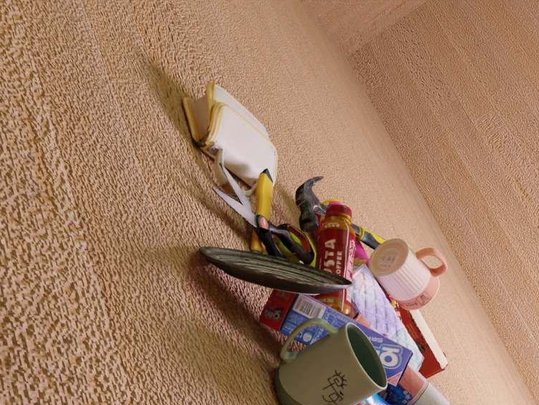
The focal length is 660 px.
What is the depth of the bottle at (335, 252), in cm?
96.3
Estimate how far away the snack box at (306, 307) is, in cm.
82.5
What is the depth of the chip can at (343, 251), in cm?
116.5
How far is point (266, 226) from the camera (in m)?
0.881
